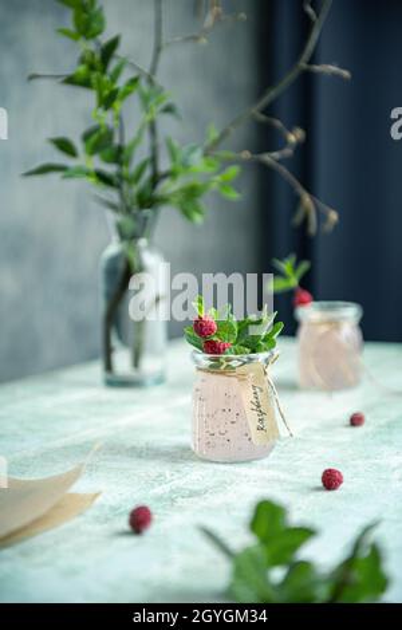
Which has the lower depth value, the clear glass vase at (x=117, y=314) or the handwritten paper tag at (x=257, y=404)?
The handwritten paper tag is closer.
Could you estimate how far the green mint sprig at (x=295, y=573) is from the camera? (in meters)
Its depth is about 0.900 m.
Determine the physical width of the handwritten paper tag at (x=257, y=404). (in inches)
Around 0.9 in, I'd say.
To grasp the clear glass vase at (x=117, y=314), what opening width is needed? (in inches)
The clear glass vase at (x=117, y=314): about 2.3 in.
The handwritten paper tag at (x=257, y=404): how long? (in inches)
My estimate is 2.5 in.
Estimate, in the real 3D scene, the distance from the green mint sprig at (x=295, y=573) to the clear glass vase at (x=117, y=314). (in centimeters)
My estimate is 59.6 cm.
